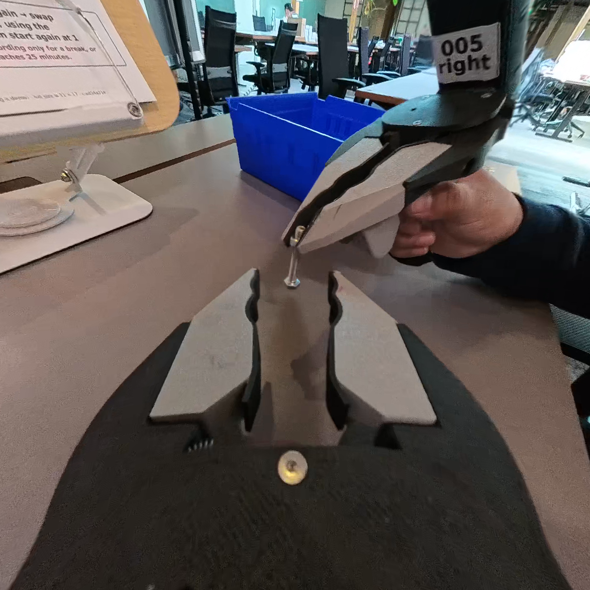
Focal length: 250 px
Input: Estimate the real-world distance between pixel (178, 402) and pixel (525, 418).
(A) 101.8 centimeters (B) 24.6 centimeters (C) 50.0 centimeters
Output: (B) 24.6 centimeters
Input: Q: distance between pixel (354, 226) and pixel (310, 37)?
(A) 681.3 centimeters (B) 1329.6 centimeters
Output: (A) 681.3 centimeters
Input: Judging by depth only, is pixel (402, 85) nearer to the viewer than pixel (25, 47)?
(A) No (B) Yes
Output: (A) No
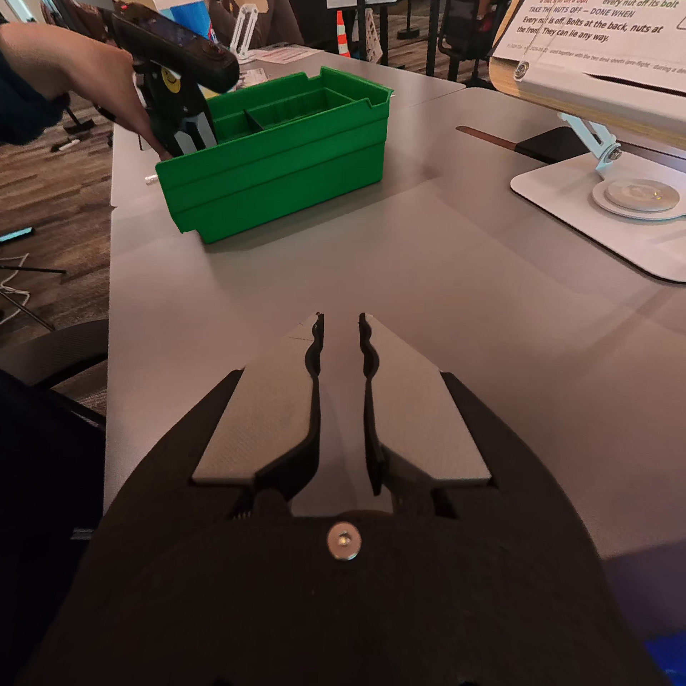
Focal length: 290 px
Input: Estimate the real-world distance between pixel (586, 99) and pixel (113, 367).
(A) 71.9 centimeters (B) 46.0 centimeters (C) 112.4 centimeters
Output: (B) 46.0 centimeters
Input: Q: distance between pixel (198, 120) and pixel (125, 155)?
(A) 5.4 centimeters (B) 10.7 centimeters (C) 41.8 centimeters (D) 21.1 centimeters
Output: (C) 41.8 centimeters
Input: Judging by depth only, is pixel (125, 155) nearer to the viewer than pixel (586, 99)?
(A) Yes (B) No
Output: (B) No
